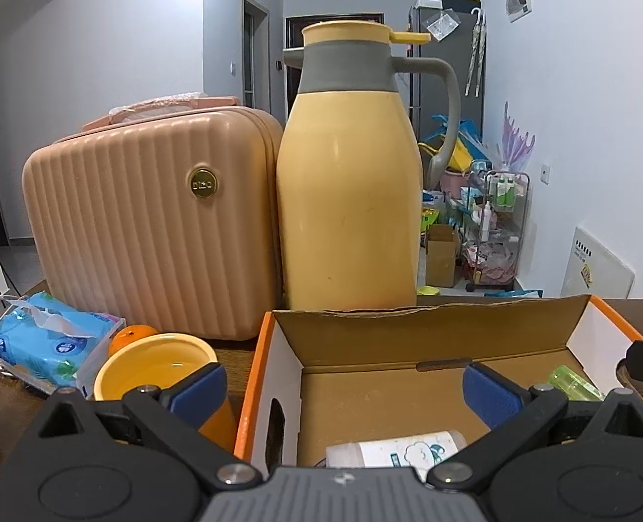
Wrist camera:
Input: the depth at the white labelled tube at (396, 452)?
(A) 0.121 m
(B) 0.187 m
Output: B
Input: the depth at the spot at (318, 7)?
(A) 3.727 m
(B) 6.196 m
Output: A
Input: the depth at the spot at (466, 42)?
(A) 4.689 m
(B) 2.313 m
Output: B
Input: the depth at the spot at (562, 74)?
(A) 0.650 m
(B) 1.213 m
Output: B
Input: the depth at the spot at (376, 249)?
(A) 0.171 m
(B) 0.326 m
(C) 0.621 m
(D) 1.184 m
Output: B
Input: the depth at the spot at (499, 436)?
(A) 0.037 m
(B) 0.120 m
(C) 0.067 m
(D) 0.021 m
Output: C
